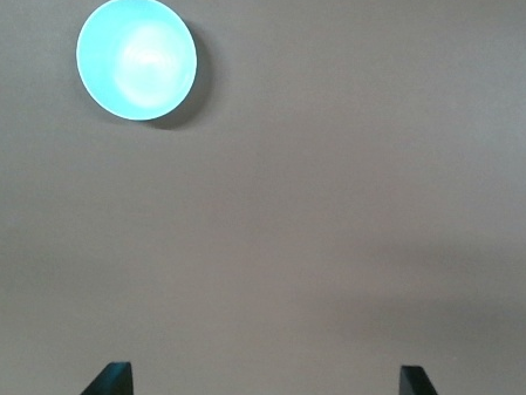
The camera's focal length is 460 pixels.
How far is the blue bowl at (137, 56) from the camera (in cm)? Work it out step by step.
Actual size ≈ 12.0 cm
Edge pixels: (84, 23), (188, 92)
Size in pixels = √((188 − 84)² + (92 − 23)²) = 125 px
Distance from the camera = focal length × actual size ÷ size in pixels = 460 × 12.0 ÷ 125 = 44.2 cm
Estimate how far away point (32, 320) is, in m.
0.547
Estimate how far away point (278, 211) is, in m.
0.527
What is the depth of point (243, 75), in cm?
49.9
